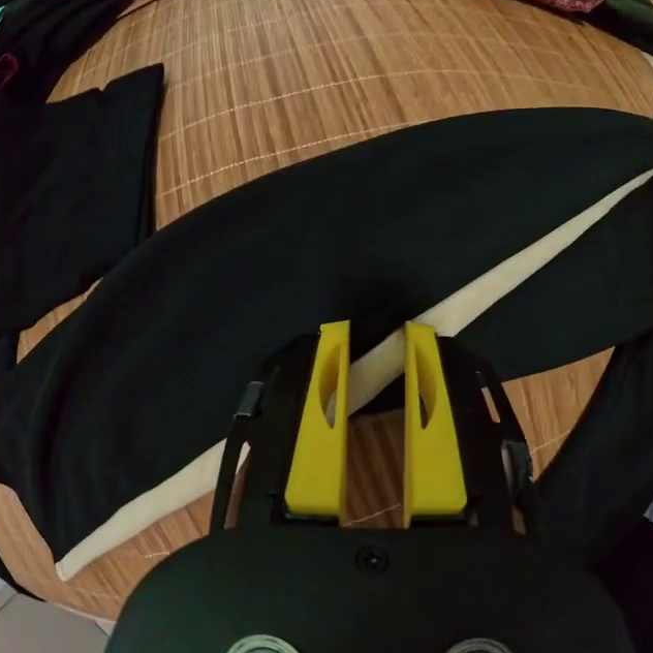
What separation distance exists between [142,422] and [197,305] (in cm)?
8.6

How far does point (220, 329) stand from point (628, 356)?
13.06 inches

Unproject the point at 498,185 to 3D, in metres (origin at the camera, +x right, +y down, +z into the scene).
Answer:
(0.118, -0.102, 0.167)

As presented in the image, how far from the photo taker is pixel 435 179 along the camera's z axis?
0.566ft

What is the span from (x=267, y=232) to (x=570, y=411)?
0.864 ft

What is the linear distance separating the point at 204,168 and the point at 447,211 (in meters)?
0.184

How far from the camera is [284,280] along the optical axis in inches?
6.79

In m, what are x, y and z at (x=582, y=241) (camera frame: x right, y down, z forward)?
(0.197, -0.070, 0.164)

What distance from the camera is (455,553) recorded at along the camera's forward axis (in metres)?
0.043

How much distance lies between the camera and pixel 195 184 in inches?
7.81

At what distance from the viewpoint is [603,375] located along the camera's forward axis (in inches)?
6.73

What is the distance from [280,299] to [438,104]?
0.205 m

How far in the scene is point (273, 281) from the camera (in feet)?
0.566

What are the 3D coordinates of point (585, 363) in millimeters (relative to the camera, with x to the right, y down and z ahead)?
(206, 29, 172)

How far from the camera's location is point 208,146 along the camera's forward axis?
7.84 inches

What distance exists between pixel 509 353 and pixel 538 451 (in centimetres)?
9.1

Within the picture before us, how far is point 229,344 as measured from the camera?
177 mm

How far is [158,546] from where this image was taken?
188 millimetres
